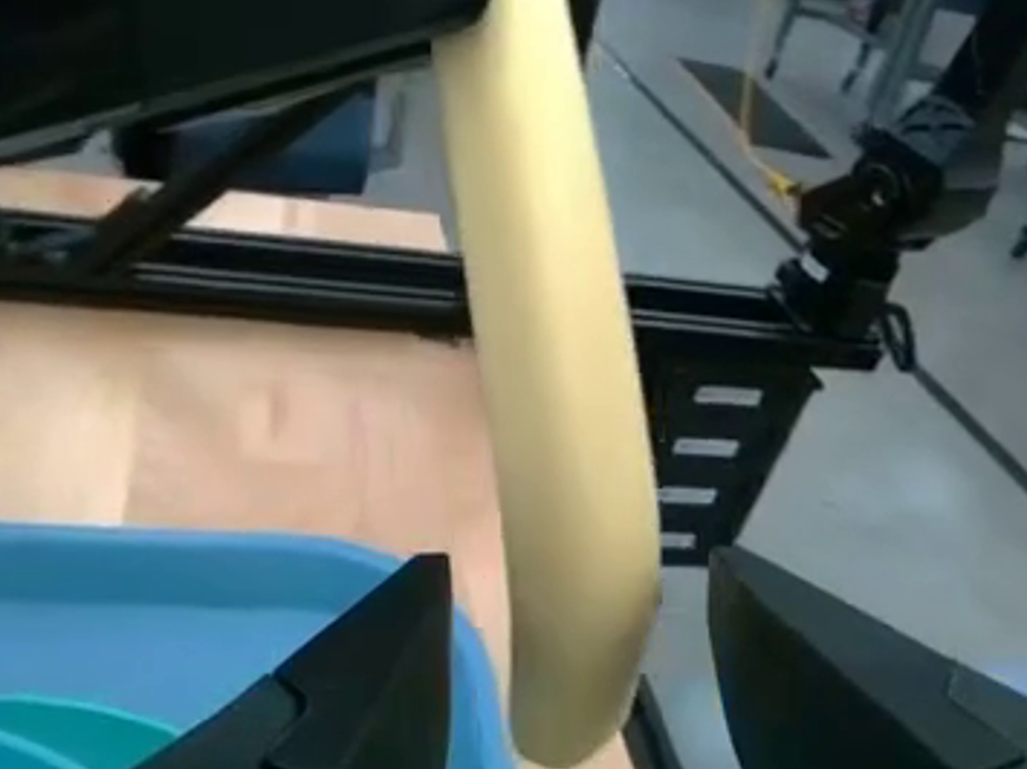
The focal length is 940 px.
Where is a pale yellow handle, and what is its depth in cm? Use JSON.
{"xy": [551, 319], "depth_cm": 8.5}
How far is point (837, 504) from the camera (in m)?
2.08
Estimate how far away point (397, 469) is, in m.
0.45
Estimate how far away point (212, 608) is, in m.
0.36
